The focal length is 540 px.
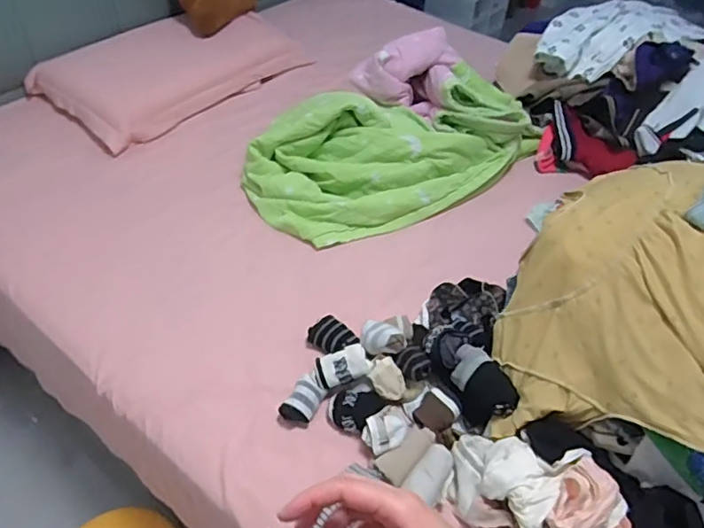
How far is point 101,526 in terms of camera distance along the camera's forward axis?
1.12 metres

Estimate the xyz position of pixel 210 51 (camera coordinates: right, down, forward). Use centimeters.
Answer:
(-40.6, -61.0, 156.2)

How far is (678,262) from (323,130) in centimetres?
81.3

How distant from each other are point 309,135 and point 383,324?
0.56m

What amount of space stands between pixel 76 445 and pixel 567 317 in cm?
140.2

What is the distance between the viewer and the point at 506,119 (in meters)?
1.35

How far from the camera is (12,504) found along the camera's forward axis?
137.0cm

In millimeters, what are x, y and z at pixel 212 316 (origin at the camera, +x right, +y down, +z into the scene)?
(-273, 103, 1064)

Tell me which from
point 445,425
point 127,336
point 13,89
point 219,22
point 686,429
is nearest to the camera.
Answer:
point 686,429

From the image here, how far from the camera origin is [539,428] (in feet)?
2.71

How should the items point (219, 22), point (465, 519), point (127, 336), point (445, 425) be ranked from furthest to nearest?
point (219, 22) > point (127, 336) > point (445, 425) > point (465, 519)

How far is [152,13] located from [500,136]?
3.686 feet

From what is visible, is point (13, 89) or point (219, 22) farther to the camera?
point (219, 22)

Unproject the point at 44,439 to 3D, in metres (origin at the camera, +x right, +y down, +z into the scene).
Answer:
(-0.864, 0.495, 1.529)

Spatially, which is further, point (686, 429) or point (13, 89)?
point (13, 89)

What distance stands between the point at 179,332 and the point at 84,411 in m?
0.39

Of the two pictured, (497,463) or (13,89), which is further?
(13,89)

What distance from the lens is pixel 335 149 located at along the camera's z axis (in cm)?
131.4

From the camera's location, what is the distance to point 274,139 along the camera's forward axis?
127.9cm

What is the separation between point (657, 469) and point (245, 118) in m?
1.21

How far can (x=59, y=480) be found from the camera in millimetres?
1468

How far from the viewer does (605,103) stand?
4.386 ft

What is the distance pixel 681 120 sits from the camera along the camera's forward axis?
1346 millimetres
